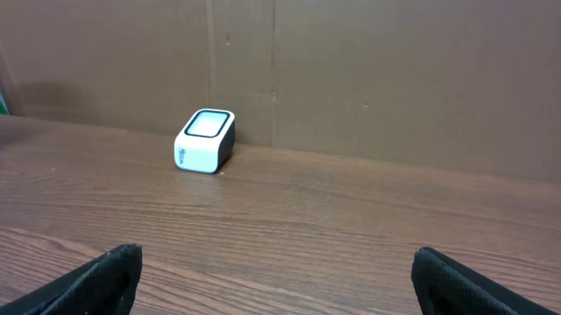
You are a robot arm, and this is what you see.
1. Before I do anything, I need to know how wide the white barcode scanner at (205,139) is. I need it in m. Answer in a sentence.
The true width of the white barcode scanner at (205,139) is 0.110 m.
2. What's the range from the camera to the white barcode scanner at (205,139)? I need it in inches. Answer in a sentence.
The white barcode scanner at (205,139) lies at roughly 20.5 in from the camera.
